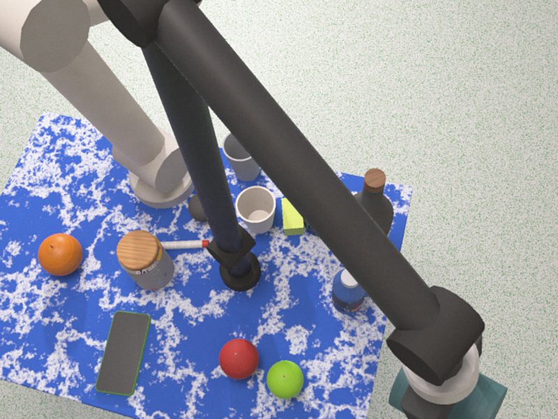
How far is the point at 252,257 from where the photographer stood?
1.071 metres

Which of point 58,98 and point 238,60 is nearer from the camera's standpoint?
point 238,60

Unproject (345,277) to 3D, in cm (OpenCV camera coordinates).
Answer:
(10.6, 10.8, 94.8)

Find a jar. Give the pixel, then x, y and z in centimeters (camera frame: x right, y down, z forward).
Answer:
(145,260), at (-22.2, 8.4, 99.1)

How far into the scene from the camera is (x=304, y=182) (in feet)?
1.490

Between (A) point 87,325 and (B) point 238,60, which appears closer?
(B) point 238,60

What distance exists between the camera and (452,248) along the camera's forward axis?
1.772 meters

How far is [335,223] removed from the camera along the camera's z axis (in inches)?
18.10

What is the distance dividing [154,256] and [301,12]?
1.471 m

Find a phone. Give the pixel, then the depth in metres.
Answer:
[123,353], 1.041 metres

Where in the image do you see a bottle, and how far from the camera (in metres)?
(347, 293), 0.964 metres

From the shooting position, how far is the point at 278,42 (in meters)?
2.140

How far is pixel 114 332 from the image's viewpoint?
1.058 m

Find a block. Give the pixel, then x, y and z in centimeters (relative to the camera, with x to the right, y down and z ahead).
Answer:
(291, 219), at (2.4, 1.9, 110.0)

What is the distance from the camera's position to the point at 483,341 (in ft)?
5.427

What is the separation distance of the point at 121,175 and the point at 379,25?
1302 mm

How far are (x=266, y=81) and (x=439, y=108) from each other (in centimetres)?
59.4

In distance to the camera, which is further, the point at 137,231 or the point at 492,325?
the point at 492,325

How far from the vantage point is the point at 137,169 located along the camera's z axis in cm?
106.3

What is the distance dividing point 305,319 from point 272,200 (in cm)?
22.0

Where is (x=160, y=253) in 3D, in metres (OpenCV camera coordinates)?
(-0.202, 0.075, 1.013)
